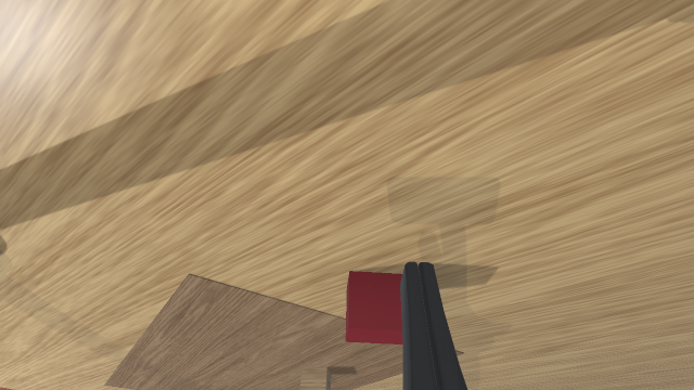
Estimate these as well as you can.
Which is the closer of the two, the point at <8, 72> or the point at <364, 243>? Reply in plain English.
When the point at <8, 72> and the point at <364, 243> are compared by distance to the camera, the closer is the point at <8, 72>.
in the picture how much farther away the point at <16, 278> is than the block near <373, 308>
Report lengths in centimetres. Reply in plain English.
From the camera, the point at <16, 278> is more distant than the block near <373, 308> by 4.7 cm.
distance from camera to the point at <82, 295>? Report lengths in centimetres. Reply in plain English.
Measured from the camera, the point at <82, 295> is 37.6 cm away.
